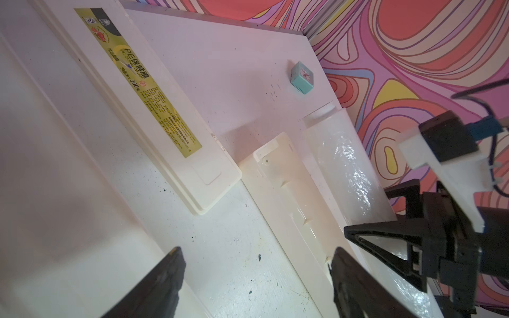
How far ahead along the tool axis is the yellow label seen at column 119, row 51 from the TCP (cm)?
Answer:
21.9cm
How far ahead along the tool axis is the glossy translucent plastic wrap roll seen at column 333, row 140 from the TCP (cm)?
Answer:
13.3cm
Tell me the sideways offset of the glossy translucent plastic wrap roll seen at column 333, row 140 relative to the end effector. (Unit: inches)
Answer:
3.6in to the right
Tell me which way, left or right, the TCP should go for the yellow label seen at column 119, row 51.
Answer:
left
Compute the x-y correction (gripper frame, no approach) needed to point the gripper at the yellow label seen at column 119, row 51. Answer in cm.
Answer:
18.8cm to the left, 9.9cm up
